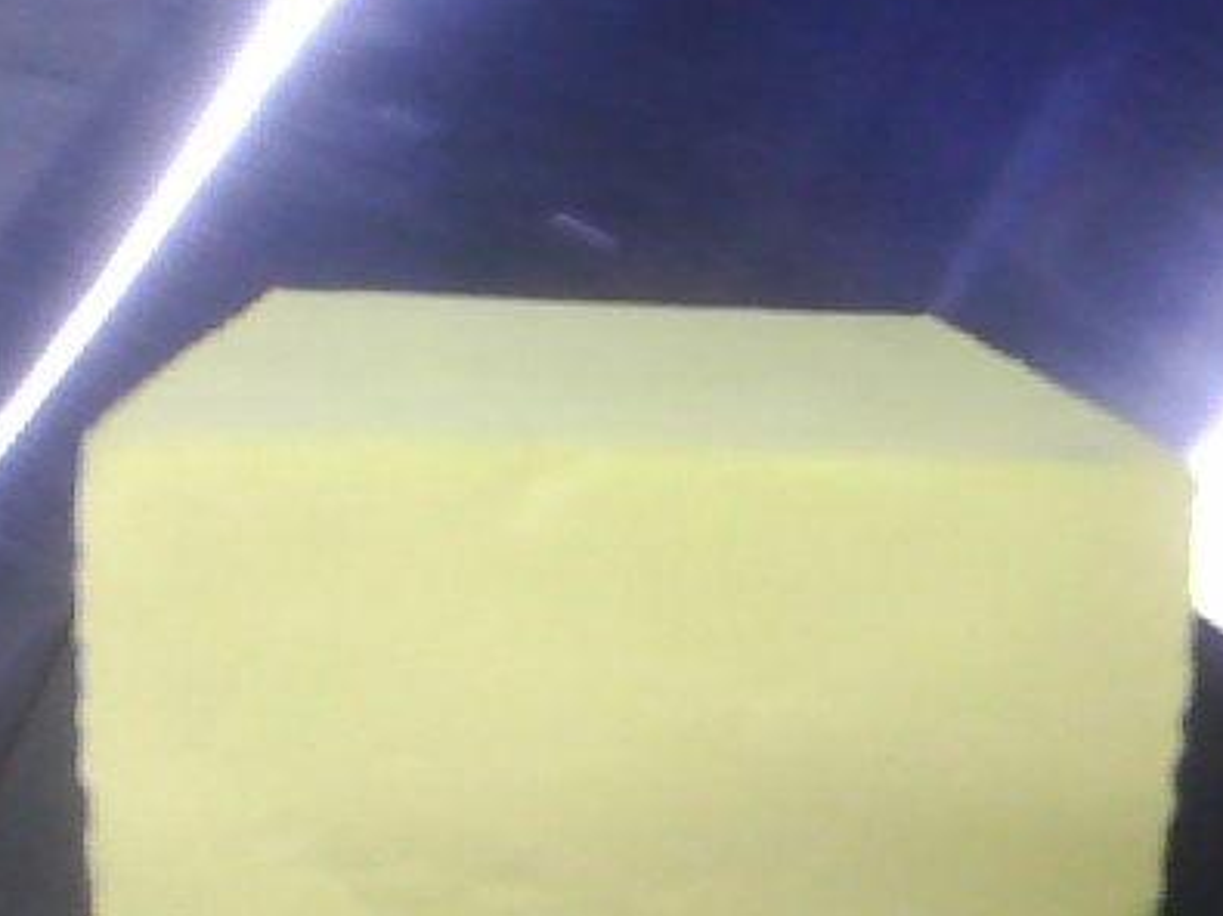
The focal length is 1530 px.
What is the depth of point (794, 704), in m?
0.073
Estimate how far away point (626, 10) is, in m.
0.163
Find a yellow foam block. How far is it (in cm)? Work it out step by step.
Location: (608, 694)
Edges: (88, 693), (1181, 693)
Apparent size = 1181 - 88 = 1093 px
Real size ≈ 5.3 cm
Distance = focal length × real size / apparent size = 1530 × 5.3 / 1093 = 7.4 cm
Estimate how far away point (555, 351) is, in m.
0.095
